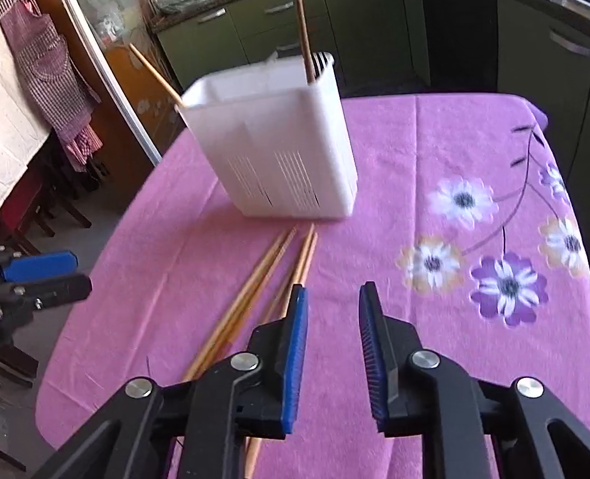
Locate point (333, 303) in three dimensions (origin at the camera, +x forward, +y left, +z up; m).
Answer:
(0.301, -0.034, -0.057)

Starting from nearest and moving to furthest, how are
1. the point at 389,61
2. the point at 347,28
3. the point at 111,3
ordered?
the point at 111,3
the point at 347,28
the point at 389,61

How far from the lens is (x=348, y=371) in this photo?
0.258m

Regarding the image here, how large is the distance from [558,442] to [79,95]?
1522mm

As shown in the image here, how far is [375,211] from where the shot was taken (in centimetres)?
35.0

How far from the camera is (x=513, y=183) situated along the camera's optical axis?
12.31 inches

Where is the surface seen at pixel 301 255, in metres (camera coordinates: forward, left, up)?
(0.338, -0.006, -0.016)

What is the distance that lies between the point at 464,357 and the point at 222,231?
0.293m

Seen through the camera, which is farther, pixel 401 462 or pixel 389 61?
pixel 389 61

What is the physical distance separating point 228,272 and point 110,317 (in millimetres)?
170

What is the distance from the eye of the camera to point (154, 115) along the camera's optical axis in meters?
1.432

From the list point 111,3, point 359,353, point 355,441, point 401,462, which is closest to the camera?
point 401,462

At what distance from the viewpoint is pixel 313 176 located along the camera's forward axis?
0.312 m

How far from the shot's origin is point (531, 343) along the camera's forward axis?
21.7cm

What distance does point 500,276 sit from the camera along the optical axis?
260mm

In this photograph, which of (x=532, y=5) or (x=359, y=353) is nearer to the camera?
(x=359, y=353)

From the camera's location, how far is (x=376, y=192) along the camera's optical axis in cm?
36.5

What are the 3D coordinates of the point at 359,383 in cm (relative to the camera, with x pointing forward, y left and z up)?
(24.9, -4.8, -11.4)

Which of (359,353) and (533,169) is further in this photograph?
(533,169)

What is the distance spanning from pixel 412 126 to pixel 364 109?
8.8 cm

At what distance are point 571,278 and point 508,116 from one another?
25.5cm

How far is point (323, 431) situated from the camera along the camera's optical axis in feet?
0.767

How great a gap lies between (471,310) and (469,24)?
1085mm
